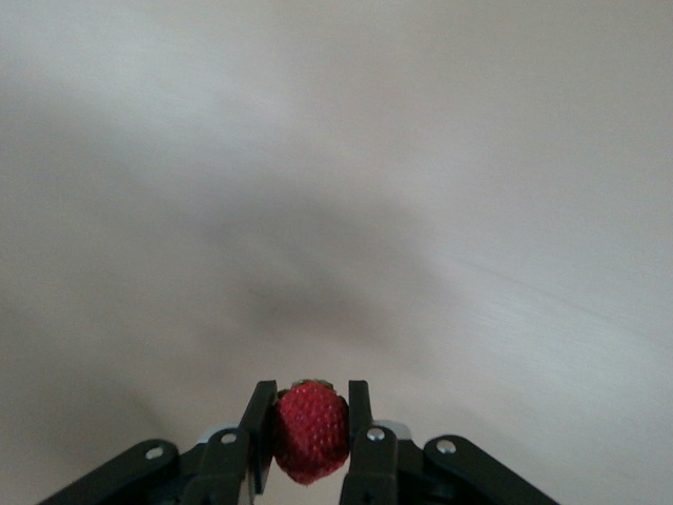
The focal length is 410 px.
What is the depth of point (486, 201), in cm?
24.2
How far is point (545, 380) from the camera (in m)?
0.239
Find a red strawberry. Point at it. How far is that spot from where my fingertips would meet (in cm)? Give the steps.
Where the fingertips would meet: at (312, 402), depth ≈ 16.4 cm
Red strawberry: at (311, 415), depth ≈ 13.4 cm
Forward = object depth - fingertip depth = 13.4 - 16.4 = -3.0 cm
Right of the fingertips ≈ 0.2 cm
Down from the fingertips ≈ -0.7 cm
Distance = sqrt(forward^2 + right^2 + down^2) = sqrt((-3.0)^2 + 0.2^2 + (-0.7)^2) = 3.1 cm
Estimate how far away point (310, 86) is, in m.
0.257
